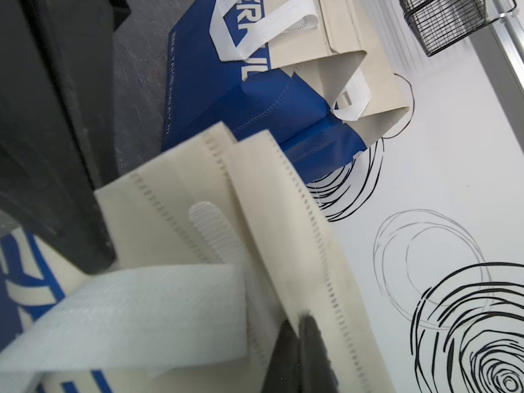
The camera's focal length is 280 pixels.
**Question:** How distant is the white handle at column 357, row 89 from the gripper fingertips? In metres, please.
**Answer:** 0.291 metres

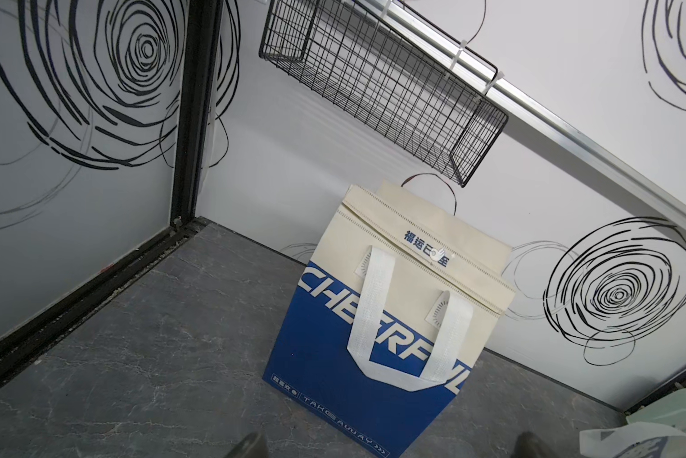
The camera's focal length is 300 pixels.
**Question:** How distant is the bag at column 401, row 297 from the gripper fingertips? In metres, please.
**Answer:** 0.209 metres

